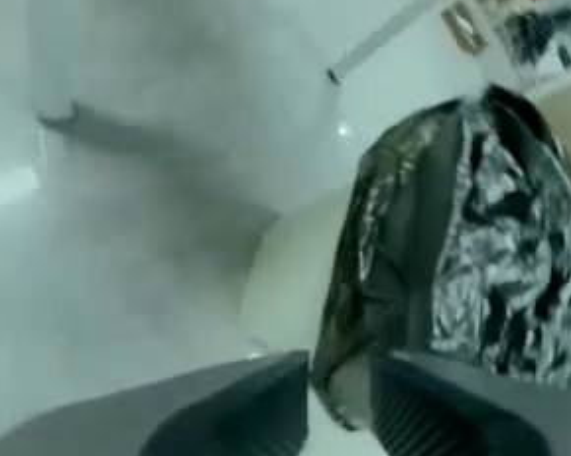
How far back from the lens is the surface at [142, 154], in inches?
about 18.1 inches
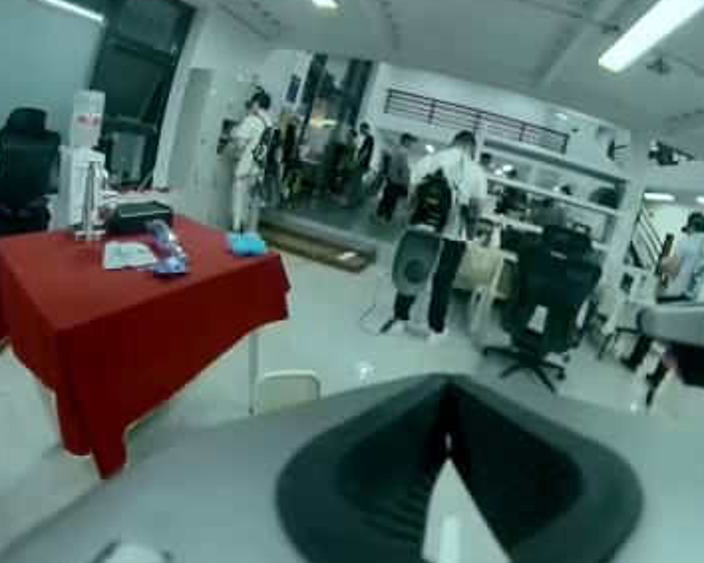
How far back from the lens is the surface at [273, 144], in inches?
about 128.1 inches
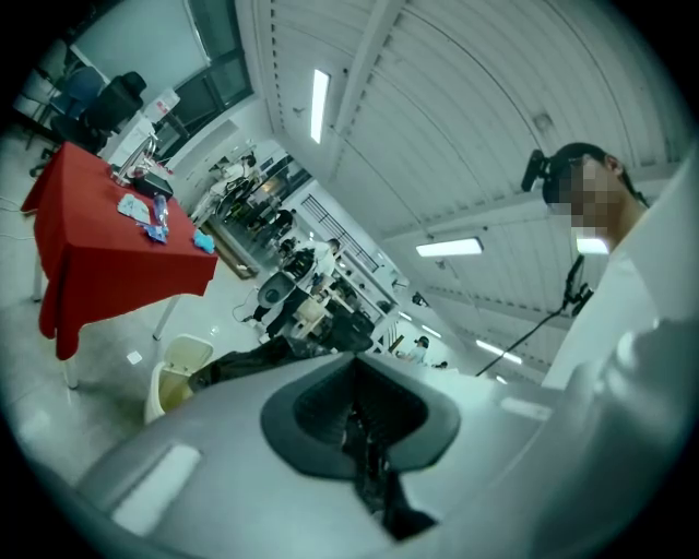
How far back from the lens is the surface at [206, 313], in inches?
about 54.5 inches
